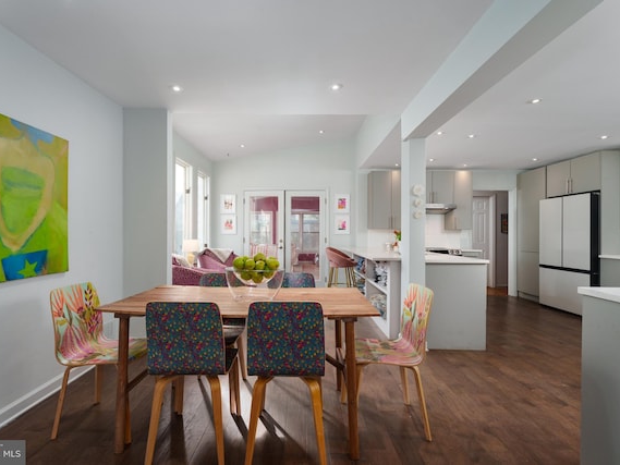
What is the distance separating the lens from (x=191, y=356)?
1.64m

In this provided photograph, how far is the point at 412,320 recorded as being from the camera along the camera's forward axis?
2228 millimetres

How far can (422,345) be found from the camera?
205 cm

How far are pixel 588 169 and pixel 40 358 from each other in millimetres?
6583

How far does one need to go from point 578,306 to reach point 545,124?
2.69m

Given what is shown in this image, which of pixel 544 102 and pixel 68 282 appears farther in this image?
pixel 544 102

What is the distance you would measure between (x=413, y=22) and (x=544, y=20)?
0.67 metres

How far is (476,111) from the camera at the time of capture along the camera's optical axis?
343 centimetres

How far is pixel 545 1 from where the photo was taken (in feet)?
4.91

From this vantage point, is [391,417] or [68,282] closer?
[391,417]

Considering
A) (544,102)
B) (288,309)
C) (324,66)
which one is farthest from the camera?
(544,102)

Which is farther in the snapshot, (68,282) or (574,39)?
(68,282)

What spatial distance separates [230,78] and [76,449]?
8.56 feet

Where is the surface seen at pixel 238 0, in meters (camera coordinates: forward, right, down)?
(1.80, -0.38, -1.22)

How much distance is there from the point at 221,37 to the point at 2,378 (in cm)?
247

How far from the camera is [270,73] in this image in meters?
2.63

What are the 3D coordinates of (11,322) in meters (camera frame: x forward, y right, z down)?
(2.09, -1.85, 0.56)

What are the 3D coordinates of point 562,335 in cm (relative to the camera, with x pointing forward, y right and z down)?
(405, 288, 118)

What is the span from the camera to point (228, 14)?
1914mm

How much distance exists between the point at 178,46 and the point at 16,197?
1386mm

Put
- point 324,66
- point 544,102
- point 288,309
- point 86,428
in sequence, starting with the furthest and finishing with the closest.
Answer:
point 544,102, point 324,66, point 86,428, point 288,309

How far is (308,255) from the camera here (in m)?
6.99

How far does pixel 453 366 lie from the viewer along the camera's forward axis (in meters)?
3.09
